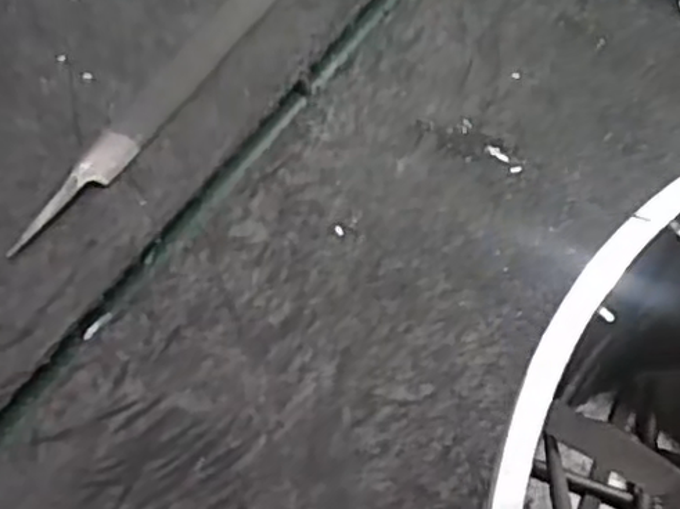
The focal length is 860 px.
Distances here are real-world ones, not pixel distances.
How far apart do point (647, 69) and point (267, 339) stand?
0.196 metres

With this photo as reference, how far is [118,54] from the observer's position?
38.3 cm

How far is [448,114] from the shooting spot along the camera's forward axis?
1.159 ft

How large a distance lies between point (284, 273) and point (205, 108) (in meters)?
0.084

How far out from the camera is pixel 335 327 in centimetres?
32.8

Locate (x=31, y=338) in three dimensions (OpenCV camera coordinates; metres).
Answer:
(-0.112, 0.029, 0.341)

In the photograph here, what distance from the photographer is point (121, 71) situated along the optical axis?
0.380m

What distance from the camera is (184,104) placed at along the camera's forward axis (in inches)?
14.56

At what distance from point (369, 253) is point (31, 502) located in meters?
0.140

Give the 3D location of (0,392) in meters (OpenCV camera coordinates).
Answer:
(-0.119, 0.047, 0.335)

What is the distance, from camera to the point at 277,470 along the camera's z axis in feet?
1.028

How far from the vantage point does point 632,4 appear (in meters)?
0.366

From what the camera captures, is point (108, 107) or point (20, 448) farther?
point (108, 107)

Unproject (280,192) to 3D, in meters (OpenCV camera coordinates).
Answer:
(-0.023, -0.025, 0.346)

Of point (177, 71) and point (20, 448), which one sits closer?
point (20, 448)

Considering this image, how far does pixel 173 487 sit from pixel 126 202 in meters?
0.111

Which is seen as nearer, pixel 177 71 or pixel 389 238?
pixel 389 238

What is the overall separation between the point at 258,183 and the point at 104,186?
0.205 ft

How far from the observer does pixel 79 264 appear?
35.0 cm

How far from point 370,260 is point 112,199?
107 mm

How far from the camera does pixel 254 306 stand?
1.088 ft
